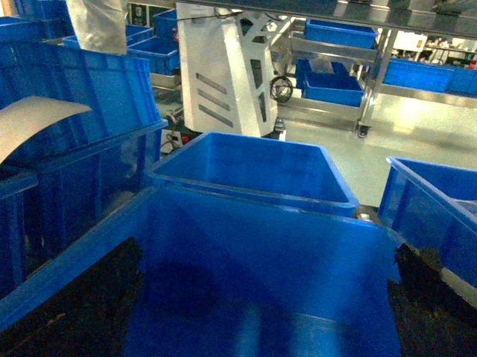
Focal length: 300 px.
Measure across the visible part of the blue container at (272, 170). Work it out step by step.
True size: about 31.8 cm
Endpoints: (172, 154), (346, 183)
Apparent size = sqrt((346 - 172)^2 + (183 - 154)^2) = 176 px
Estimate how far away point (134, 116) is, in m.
0.684
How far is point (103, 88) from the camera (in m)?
0.578
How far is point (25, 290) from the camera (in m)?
0.208
